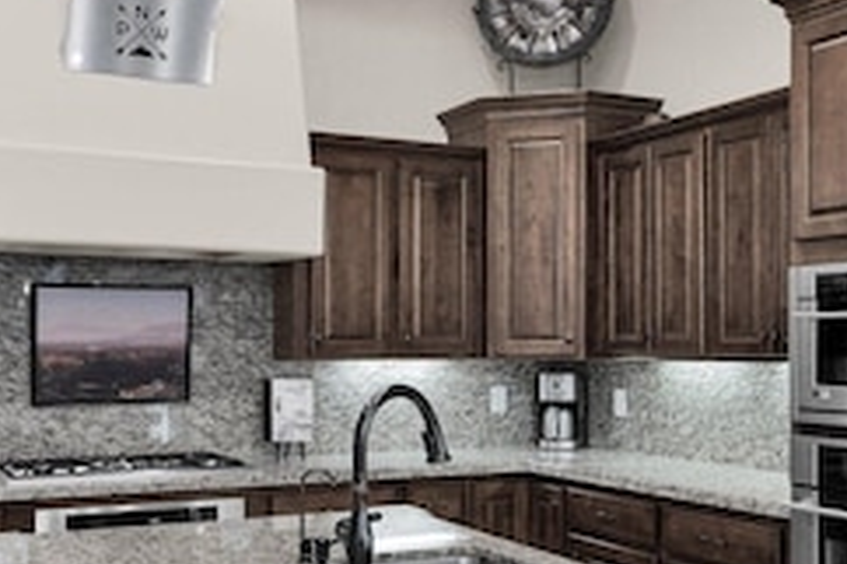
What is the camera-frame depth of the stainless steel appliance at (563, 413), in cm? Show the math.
Edge pixels: (561, 365), (561, 450)
True size across the view ≈ 40.6 cm
Apparent size = 450 - 365 = 85 px
Focal length ≈ 1200 px
Distance = focal length * true size / apparent size = 1200 * 40.6 / 85 = 573.2 cm
